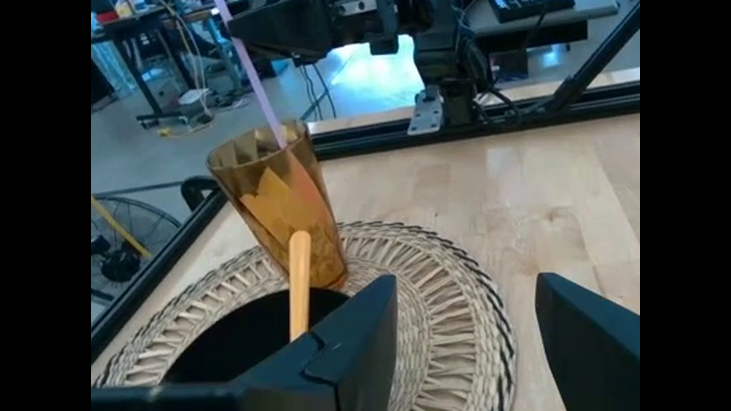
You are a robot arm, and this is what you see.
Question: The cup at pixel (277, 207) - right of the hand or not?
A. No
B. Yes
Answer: A

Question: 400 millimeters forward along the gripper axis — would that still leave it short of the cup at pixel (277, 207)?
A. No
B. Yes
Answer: A

